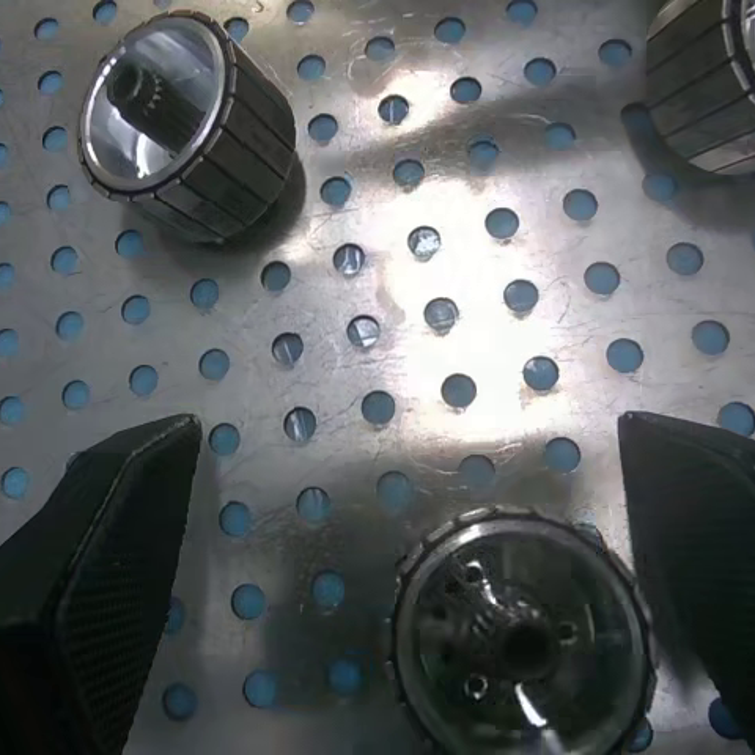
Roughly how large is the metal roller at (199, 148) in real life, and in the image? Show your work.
Actual span ~ 3.6 cm
Endpoints: (106, 55), (263, 212)
Apparent span = sqrt((263 - 106)**2 + (212 - 55)**2) = 222 px
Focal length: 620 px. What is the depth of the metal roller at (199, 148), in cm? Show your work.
Depth = focal length * actual span / apparent span = 620 * 3.6 / 222 = 10.1 cm
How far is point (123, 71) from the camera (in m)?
0.10
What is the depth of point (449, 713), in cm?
8.6
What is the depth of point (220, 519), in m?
0.11
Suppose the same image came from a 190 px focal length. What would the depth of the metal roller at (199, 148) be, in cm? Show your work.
Depth = focal length * actual span / apparent span = 190 * 3.6 / 222 = 3.1 cm
